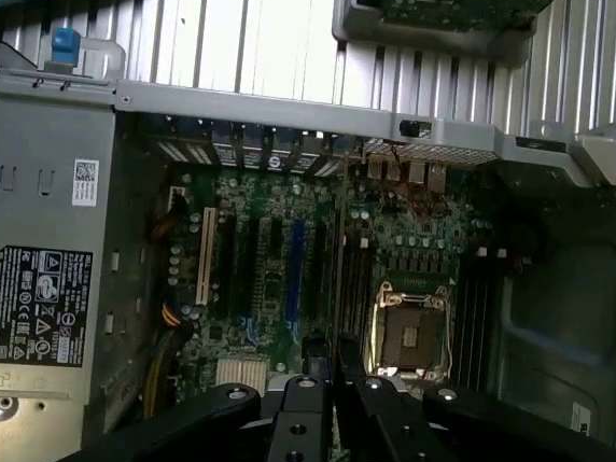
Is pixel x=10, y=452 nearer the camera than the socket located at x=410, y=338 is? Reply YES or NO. YES.
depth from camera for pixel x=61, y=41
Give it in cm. 23 centimetres.
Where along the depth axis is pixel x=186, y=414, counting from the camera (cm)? 9 centimetres.
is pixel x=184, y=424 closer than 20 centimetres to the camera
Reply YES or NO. YES.
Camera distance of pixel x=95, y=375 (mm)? 239 millimetres.
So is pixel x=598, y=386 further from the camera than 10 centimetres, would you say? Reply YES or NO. YES.
